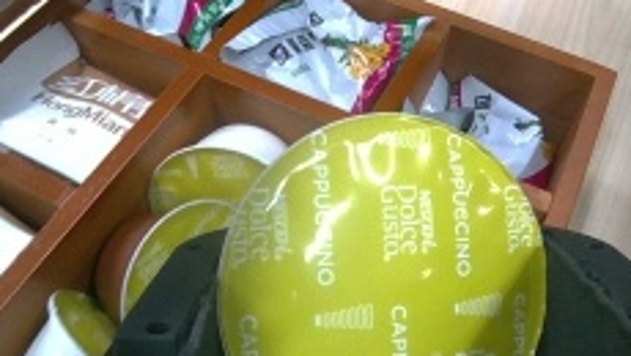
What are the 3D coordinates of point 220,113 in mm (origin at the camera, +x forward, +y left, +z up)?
(213, 33, 22)

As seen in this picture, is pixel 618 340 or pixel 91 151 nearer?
pixel 618 340

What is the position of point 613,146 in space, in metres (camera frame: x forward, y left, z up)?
(0.256, -0.129, 0.014)

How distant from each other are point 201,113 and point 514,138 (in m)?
0.111

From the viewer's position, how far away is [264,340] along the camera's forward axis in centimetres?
8.2

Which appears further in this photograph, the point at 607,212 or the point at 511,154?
the point at 607,212

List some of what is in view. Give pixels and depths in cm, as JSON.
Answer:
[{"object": "reddish-brown wooden compartment box", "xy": [577, 113], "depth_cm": 21.4}, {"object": "round coffee capsule", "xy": [382, 291], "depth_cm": 7.9}]

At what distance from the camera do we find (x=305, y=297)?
80mm

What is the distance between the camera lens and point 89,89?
0.714ft

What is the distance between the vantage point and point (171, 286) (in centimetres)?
7.9

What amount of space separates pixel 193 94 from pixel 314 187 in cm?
12.9

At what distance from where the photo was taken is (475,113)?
0.630 feet

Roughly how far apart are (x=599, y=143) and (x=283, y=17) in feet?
0.475

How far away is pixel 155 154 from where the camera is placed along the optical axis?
19.3 centimetres

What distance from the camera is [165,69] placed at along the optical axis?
0.693 ft

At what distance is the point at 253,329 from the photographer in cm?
8.3

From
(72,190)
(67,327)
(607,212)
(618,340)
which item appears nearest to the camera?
(618,340)

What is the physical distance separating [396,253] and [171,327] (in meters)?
0.031
